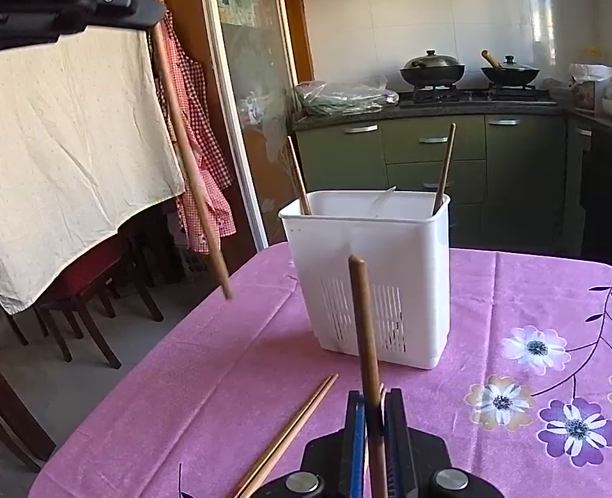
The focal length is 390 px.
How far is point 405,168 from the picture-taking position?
178.1 cm

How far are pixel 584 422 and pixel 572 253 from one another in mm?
1677

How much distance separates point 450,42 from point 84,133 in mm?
1867

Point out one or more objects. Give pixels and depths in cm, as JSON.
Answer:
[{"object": "pink floral tablecloth", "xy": [531, 305], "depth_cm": 39.6}]

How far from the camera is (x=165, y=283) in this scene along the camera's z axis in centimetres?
240.8

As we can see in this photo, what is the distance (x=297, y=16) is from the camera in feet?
6.447

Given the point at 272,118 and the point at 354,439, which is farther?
the point at 272,118

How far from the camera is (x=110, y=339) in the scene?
1.962 m

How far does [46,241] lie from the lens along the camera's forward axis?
0.909 meters

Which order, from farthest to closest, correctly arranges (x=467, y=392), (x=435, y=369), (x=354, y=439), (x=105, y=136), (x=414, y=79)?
(x=414, y=79) → (x=105, y=136) → (x=435, y=369) → (x=467, y=392) → (x=354, y=439)

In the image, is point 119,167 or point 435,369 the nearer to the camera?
point 435,369

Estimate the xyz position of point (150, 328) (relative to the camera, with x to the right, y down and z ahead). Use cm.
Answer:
(-84.5, 39.5, 196.9)

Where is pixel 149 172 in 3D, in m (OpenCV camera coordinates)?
(-0.563, -0.284, 1.322)

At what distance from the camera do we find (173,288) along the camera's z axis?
2306 millimetres

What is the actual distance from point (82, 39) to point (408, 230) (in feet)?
4.111

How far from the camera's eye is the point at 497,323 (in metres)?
0.384

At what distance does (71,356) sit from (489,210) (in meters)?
2.370

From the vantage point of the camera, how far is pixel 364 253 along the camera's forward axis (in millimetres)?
320
